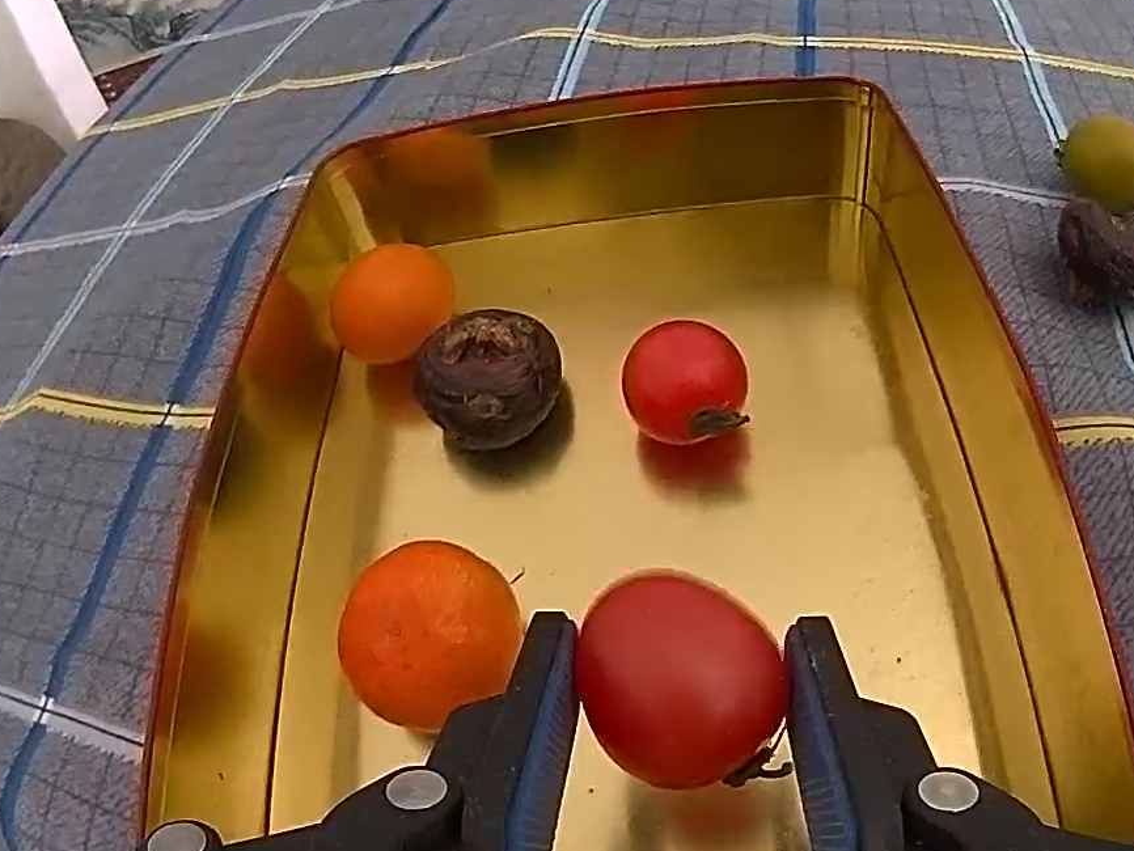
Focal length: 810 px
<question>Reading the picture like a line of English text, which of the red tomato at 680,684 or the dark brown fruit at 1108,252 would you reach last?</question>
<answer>the dark brown fruit</answer>
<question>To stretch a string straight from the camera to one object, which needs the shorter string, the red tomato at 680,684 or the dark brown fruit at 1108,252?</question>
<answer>the red tomato</answer>
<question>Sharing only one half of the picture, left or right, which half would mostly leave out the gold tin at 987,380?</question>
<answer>left</answer>
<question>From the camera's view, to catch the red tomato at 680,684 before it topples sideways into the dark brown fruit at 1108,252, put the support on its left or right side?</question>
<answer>right</answer>
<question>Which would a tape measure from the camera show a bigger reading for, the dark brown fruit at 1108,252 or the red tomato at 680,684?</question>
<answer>the dark brown fruit</answer>
